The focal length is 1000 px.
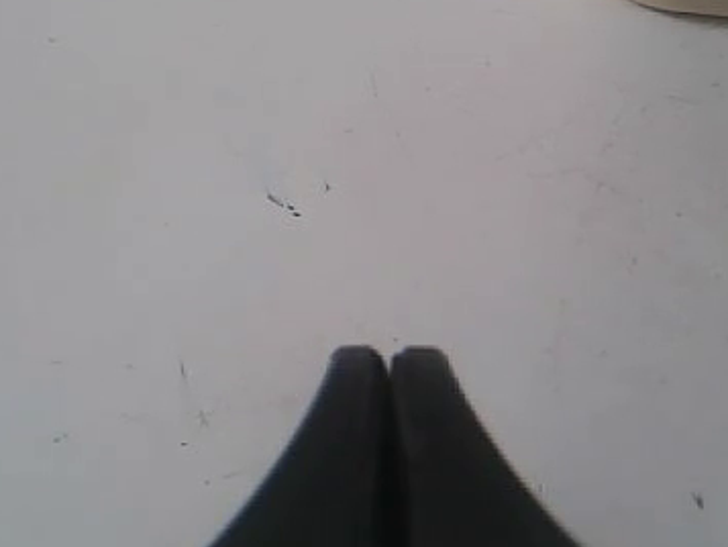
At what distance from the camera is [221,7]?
38.0cm

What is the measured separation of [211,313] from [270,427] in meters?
0.040

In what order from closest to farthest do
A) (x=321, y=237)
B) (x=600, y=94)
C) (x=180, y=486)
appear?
(x=180, y=486) < (x=321, y=237) < (x=600, y=94)

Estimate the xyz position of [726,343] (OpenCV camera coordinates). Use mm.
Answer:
(102, 19, 288)

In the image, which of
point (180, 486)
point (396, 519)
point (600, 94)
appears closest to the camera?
point (396, 519)

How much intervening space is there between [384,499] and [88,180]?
24.0cm

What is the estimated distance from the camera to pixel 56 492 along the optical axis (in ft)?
0.802

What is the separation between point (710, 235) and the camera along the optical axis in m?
0.317

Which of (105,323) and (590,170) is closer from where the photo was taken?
(105,323)

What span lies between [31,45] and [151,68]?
0.044m

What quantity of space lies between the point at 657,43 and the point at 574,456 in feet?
0.641

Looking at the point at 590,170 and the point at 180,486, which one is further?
the point at 590,170

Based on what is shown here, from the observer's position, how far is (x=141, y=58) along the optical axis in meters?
0.355

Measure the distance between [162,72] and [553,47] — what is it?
149 mm

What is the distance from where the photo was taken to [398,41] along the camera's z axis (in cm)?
37.4

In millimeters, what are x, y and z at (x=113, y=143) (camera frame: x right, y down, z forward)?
(-81, -42, 324)

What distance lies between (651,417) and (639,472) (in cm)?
1.8

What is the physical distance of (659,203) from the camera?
1.068ft

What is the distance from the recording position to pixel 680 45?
38.6 centimetres

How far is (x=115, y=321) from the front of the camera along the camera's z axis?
0.278m

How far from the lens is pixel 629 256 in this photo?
0.308 m

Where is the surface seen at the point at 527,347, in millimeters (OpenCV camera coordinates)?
(45, 20, 281)

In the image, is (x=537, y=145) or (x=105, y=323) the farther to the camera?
(x=537, y=145)
